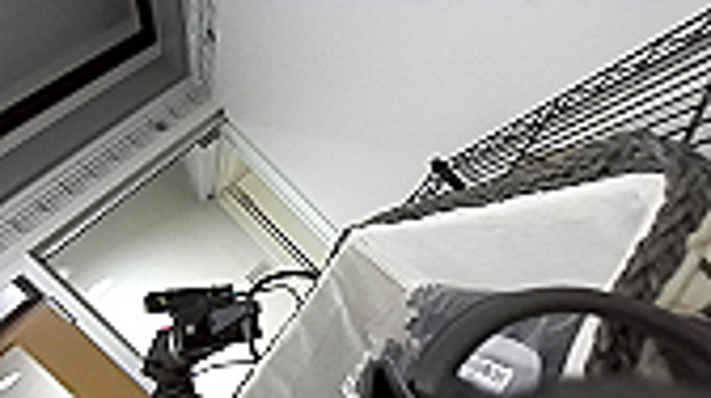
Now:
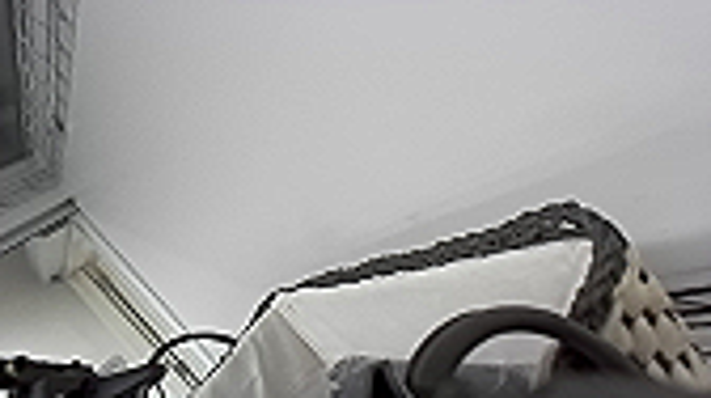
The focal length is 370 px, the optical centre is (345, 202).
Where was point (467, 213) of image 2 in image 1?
out of view
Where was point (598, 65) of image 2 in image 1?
out of view
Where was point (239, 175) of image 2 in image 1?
[367, 19]
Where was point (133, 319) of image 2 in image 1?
[272, 232]
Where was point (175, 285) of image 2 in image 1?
[311, 168]
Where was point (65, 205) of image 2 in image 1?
[216, 116]
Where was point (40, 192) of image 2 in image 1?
[200, 106]
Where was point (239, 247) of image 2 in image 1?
[368, 101]
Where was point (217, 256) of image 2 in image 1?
[348, 119]
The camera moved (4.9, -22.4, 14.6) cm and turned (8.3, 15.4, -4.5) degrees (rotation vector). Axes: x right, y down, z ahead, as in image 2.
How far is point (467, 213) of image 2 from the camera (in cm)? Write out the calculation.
Same point in image 1: out of view, so can't triangulate
Depth ~ 43.5 cm
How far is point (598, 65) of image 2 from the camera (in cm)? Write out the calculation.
Same point in image 1: out of view, so can't triangulate
Depth ~ 29.1 cm
